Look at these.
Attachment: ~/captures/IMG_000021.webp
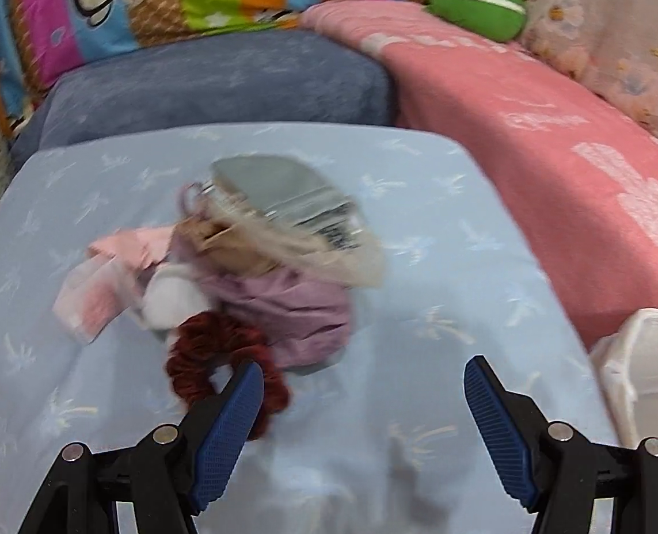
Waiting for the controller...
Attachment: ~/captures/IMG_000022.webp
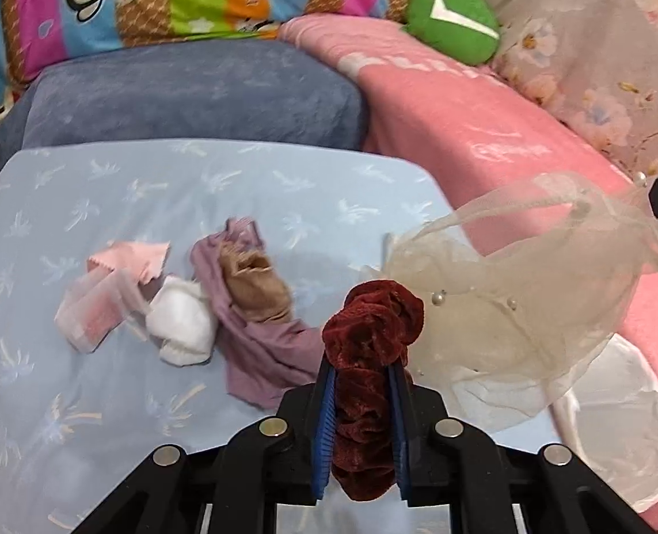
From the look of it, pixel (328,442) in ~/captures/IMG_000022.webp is 9 centimetres from the camera.
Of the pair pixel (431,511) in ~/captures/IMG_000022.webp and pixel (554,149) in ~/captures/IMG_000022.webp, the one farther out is pixel (554,149) in ~/captures/IMG_000022.webp.
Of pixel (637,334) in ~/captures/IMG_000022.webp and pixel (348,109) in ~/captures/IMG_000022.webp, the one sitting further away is pixel (348,109) in ~/captures/IMG_000022.webp.
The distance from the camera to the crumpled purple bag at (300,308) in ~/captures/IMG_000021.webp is 20 centimetres.
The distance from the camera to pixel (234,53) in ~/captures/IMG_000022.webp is 74 centimetres.
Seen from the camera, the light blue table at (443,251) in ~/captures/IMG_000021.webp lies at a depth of 32 centimetres.
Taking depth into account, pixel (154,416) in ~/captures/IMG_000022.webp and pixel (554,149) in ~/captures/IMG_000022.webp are 87 centimetres apart.
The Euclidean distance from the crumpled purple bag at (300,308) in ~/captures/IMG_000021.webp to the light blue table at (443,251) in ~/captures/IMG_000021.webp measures 18 centimetres.
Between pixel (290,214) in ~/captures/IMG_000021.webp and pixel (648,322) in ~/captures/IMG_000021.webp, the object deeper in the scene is pixel (648,322) in ~/captures/IMG_000021.webp.
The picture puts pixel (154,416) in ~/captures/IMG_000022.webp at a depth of 22 centimetres.
